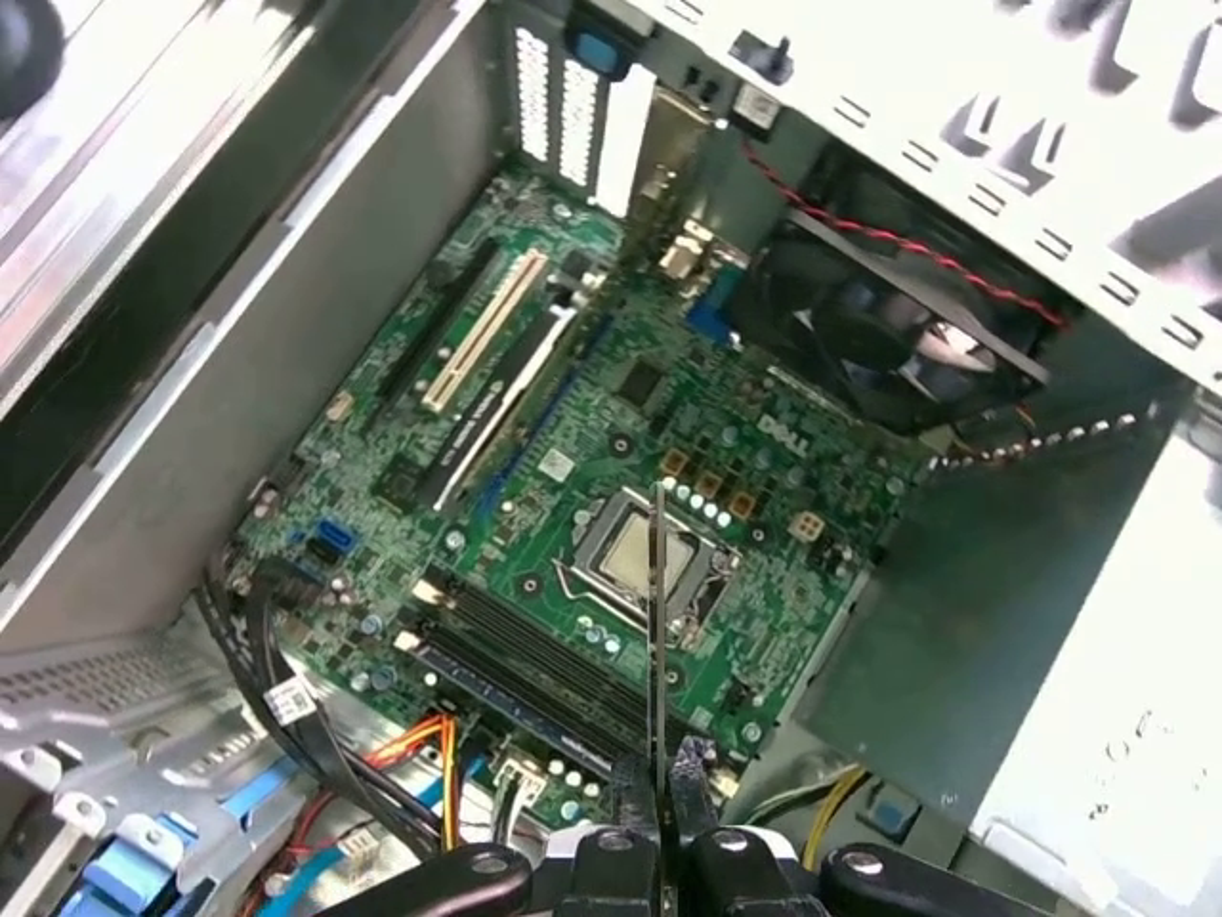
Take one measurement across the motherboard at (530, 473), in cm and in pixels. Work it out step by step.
Physical size ≈ 24.8 cm
Endpoints: (367, 352), (807, 679)
Apparent size = sqrt((807 - 367)^2 + (679 - 352)^2) = 548 px
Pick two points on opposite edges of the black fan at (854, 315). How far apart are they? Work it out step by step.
Physical size ≈ 9.8 cm
Endpoints: (755, 264), (1016, 400)
Apparent size = sqrt((1016 - 755)^2 + (400 - 264)^2) = 294 px
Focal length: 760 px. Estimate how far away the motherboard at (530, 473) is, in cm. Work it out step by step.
Depth = focal length * physical size / apparent size = 760 * 24.8 / 548 = 34.4 cm
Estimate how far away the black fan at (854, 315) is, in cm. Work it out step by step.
Depth = focal length * physical size / apparent size = 760 * 9.8 / 294 = 25.3 cm
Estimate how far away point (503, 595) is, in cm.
33.5
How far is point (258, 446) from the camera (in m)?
0.31
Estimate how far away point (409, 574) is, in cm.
33.2
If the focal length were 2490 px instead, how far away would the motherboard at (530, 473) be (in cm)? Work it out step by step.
Depth = focal length * physical size / apparent size = 2490 * 24.8 / 548 = 112.7 cm
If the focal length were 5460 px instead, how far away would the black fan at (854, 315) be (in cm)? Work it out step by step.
Depth = focal length * physical size / apparent size = 5460 * 9.8 / 294 = 182.0 cm
